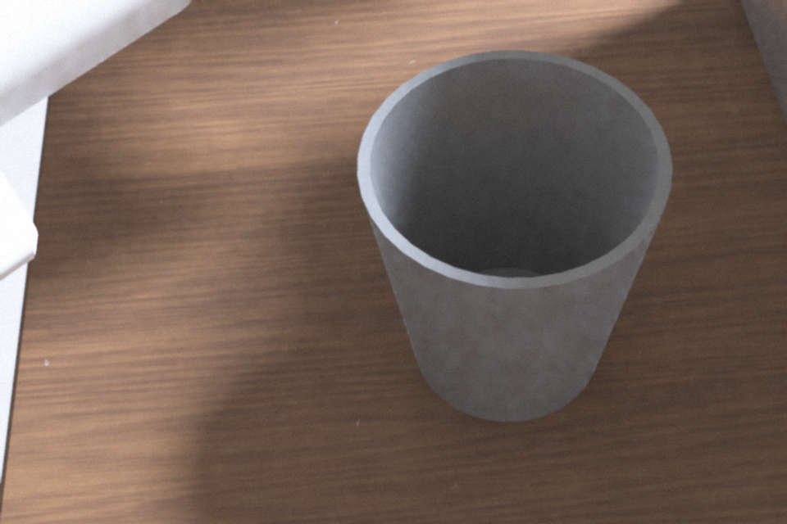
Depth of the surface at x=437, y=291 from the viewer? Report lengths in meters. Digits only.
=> 0.321
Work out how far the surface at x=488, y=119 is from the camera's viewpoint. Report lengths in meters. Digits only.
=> 0.365
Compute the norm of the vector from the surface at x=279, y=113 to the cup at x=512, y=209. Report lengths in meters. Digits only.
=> 0.102
